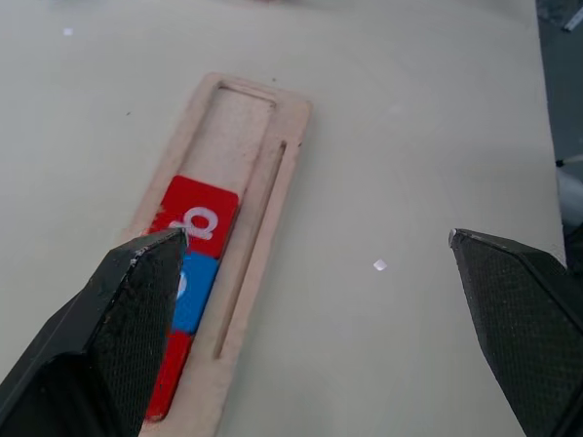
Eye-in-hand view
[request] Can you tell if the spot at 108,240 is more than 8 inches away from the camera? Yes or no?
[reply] No.
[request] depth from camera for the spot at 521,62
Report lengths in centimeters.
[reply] Approx. 24.5 centimeters.
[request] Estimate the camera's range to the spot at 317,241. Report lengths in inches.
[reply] Approx. 6.8 inches.
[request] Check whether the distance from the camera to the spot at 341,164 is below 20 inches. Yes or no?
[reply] Yes.
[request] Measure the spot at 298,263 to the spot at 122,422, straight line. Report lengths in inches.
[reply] Approx. 4.2 inches.
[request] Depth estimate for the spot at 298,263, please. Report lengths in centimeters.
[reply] Approx. 16.6 centimeters.
